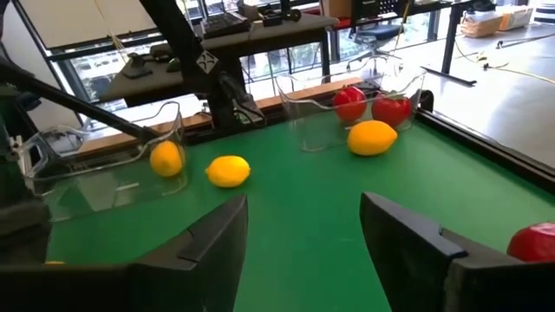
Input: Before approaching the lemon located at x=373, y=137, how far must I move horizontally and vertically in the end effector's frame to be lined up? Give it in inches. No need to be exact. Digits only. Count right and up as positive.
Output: (5, -3)
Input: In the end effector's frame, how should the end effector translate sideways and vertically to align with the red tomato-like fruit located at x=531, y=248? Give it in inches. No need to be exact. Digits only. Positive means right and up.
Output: (8, -4)
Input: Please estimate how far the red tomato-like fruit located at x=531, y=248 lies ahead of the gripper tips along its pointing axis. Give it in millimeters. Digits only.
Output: 100
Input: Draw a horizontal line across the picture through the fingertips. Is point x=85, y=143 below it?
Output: no
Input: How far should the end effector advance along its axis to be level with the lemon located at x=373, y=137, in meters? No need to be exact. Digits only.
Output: 0.34
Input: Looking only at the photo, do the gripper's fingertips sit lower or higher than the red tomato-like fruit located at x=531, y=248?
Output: higher
